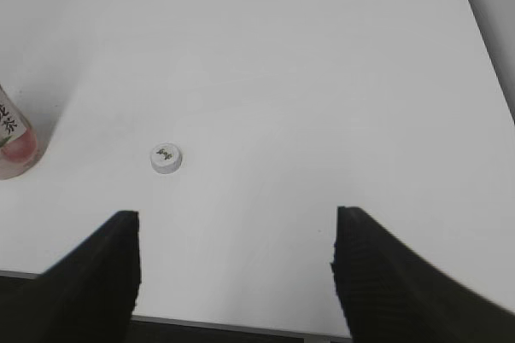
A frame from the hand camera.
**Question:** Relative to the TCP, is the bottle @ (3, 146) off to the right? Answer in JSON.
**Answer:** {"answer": false}

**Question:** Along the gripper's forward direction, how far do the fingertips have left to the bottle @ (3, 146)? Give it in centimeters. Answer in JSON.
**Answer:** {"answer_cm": 25.1}

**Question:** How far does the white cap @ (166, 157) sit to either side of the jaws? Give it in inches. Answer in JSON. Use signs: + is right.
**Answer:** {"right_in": -2.6}

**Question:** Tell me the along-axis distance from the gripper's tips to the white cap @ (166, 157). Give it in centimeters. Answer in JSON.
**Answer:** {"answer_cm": 27.5}

